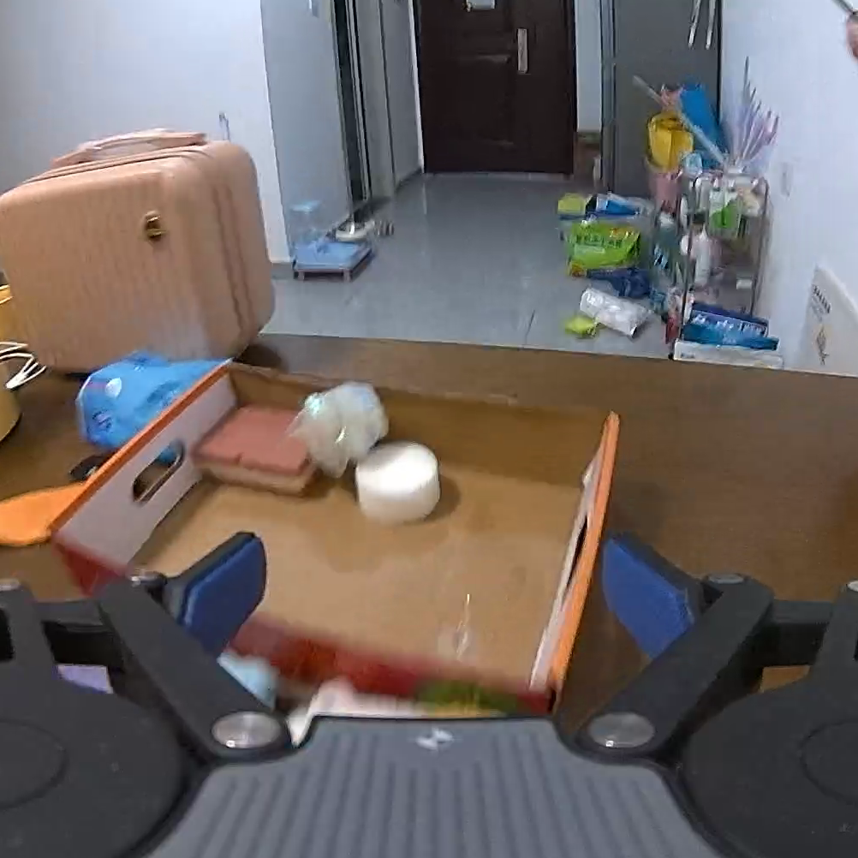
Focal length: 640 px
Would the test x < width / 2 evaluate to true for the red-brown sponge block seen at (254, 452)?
Yes.
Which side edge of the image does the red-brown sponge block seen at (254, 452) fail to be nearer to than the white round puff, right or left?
Right.
